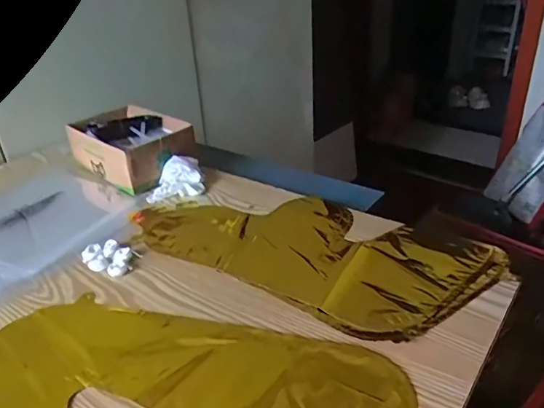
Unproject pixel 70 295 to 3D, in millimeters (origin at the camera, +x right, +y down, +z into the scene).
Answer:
(-217, 98, 511)

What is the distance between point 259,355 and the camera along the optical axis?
416 mm

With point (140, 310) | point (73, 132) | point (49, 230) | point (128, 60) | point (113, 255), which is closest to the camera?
point (140, 310)

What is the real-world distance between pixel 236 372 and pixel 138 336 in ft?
0.351

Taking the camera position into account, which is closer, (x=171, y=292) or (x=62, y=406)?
(x=62, y=406)

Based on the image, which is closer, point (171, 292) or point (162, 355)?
point (162, 355)

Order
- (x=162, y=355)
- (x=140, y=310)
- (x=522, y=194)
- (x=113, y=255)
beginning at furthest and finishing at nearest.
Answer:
(x=522, y=194) → (x=113, y=255) → (x=140, y=310) → (x=162, y=355)

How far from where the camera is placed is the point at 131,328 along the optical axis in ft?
1.503

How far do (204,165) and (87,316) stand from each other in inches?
13.69

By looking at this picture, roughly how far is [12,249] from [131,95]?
2.280 ft

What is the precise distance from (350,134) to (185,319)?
2319mm

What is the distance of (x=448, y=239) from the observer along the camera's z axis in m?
1.112

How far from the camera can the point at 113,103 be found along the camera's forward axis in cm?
122.0

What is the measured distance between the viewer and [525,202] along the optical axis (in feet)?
6.870

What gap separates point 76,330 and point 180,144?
13.91 inches

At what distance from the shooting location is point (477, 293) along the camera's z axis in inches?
18.59

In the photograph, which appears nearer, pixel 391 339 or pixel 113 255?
pixel 391 339

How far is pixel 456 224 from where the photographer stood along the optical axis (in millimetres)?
1086

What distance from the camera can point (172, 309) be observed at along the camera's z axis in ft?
1.572

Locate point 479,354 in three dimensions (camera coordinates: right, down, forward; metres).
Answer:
(0.176, 0.127, 0.403)

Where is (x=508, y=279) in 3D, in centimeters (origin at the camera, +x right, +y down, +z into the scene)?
(24.2, 7.7, 48.7)

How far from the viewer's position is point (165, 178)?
0.707m

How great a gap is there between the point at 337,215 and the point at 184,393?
31.1 centimetres
